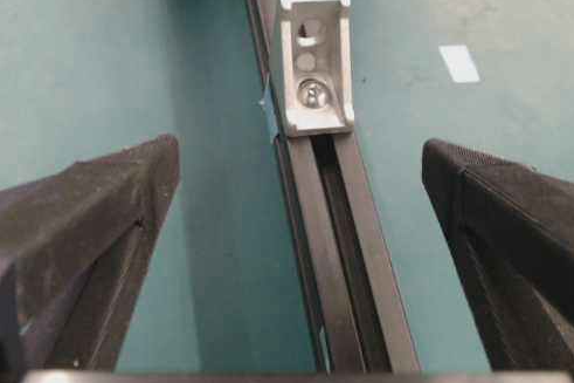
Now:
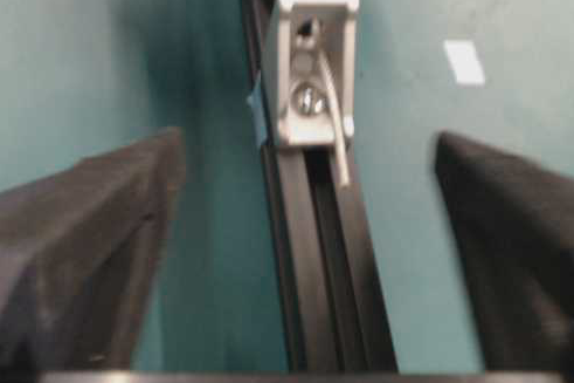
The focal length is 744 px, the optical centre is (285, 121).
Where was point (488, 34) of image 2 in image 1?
[480, 37]
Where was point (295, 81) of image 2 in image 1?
[299, 77]
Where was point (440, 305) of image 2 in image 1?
[449, 283]
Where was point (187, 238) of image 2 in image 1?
[209, 232]
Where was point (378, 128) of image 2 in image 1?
[381, 126]
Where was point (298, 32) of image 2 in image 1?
[299, 31]
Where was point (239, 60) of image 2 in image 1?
[248, 71]
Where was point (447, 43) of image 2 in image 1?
[442, 48]
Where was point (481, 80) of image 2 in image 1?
[476, 79]
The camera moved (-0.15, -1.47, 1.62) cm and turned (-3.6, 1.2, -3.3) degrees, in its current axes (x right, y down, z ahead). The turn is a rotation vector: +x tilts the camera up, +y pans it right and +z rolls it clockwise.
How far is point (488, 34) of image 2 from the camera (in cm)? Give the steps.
In image 1: (480, 37)
Lens distortion: small
Corrected for the turn = (480, 37) rotated by (3.6, -1.2, 3.3) degrees = (471, 1)
Disparity in y = 1 − 34 = -33 px
Pixels from centre = 1 − 121 = -120 px
Depth = (focal length × move down − pixels from centre × move ahead) ÷ disparity = (744 × (-1.47) − (-120) × 1.62) ÷ (-33) = (-1093.68 − (-194.4)) ÷ (-33) = -899.28 ÷ (-33) = 27.3 cm
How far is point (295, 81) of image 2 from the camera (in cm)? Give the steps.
In image 1: (299, 77)
Lens distortion: small
Corrected for the turn = (299, 77) rotated by (3.6, -1.2, 3.3) degrees = (287, 30)
Disparity in y = 30 − 81 = -51 px
Pixels from centre = 30 − 121 = -91 px
Depth = (focal length × move down − pixels from centre × move ahead) ÷ disparity = (744 × (-1.47) − (-91) × 1.62) ÷ (-51) = (-1093.68 − (-147.42)) ÷ (-51) = -946.26 ÷ (-51) = 18.6 cm
